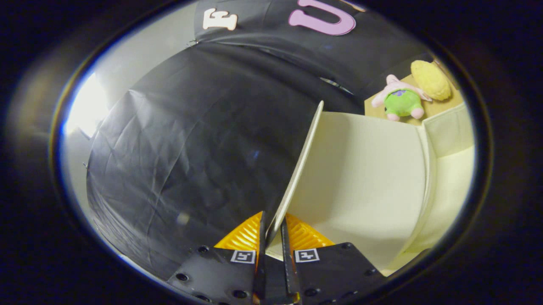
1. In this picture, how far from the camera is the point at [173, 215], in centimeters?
The point at [173, 215] sits about 34.6 centimeters away.
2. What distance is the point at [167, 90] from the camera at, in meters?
About 0.425 meters.
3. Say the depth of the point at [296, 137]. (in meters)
Maybe 0.505 meters.
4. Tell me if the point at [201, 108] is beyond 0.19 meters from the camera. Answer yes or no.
yes
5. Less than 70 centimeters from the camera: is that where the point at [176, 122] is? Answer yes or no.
yes
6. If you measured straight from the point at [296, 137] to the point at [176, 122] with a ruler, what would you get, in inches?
Straight line: 18.4 inches.
